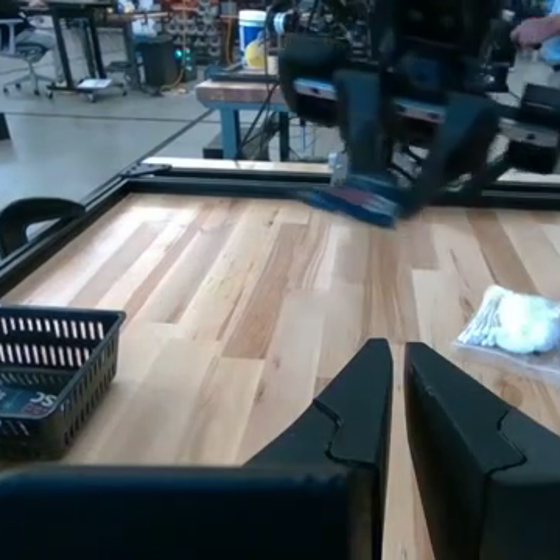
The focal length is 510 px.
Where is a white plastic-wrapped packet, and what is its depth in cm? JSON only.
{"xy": [518, 332], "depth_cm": 43.4}
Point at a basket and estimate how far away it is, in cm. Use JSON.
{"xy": [38, 349], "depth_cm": 38.8}
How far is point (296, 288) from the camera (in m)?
0.528
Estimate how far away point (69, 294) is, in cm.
50.1
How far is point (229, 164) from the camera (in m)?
0.851
